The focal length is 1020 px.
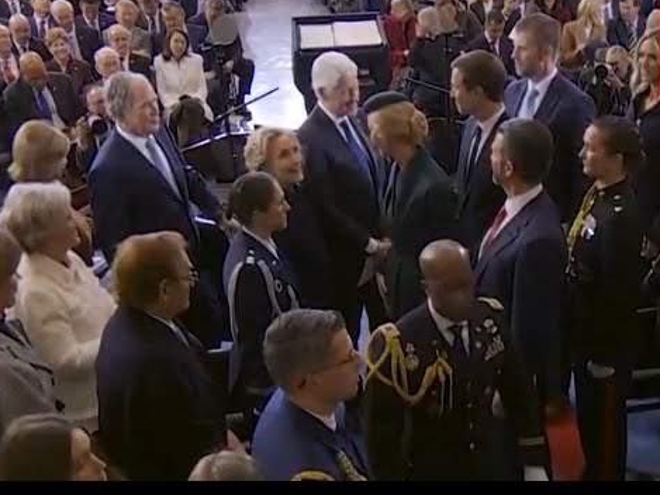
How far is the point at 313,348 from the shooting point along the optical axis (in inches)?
69.7

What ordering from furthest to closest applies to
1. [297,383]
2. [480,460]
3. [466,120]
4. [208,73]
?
[208,73] > [466,120] > [480,460] > [297,383]

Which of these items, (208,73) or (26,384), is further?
(208,73)

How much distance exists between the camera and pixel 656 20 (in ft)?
7.41

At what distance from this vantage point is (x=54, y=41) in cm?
331

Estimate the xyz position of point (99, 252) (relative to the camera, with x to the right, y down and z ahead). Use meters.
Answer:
(-0.53, 0.01, 2.33)

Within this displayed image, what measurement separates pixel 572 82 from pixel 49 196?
4.39 feet

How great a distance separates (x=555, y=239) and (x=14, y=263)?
1095mm

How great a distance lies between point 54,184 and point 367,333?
2.51ft

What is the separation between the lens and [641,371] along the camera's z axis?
2.54 metres

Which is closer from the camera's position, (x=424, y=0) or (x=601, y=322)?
(x=601, y=322)

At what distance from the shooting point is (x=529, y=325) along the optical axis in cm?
216

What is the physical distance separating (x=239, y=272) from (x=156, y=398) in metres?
0.40

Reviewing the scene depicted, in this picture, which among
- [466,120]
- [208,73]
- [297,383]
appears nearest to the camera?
[297,383]

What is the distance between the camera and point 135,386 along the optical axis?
6.04 ft

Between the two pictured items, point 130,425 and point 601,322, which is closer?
point 130,425

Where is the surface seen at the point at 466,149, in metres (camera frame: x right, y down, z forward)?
(0.34, -0.24, 2.50)

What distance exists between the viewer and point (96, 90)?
292 cm

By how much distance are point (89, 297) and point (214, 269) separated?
0.46 meters

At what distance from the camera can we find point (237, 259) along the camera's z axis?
216 cm

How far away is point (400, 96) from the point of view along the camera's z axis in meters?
2.52

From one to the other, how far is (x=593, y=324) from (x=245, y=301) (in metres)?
0.79

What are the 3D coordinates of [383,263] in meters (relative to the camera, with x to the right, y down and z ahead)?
(0.13, 0.04, 2.42)
